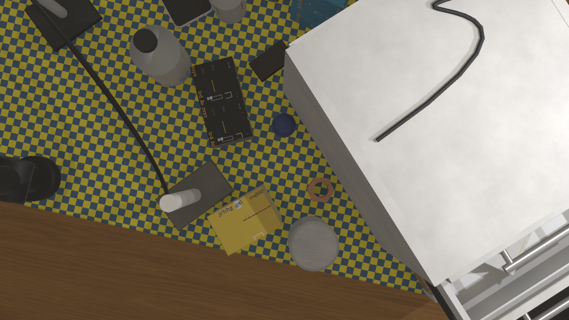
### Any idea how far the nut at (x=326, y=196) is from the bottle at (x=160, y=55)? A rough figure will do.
The bottle at (x=160, y=55) lies at a distance from the nut at (x=326, y=196) of about 34 centimeters.

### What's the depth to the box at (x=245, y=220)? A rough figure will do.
The estimated depth of the box at (x=245, y=220) from the camera is 83 centimeters.

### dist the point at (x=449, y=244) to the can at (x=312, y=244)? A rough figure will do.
The straight-line distance between the point at (x=449, y=244) and the can at (x=312, y=244) is 27 centimeters.

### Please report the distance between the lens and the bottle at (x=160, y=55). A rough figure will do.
Looking through the camera, the bottle at (x=160, y=55) is about 85 centimeters away.

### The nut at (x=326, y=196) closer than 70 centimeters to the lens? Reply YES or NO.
NO

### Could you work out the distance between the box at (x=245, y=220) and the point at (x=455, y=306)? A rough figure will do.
Straight-line distance, the box at (x=245, y=220) to the point at (x=455, y=306): 29 centimeters.

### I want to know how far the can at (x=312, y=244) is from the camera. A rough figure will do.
The camera sees the can at (x=312, y=244) at a depth of 90 centimeters.

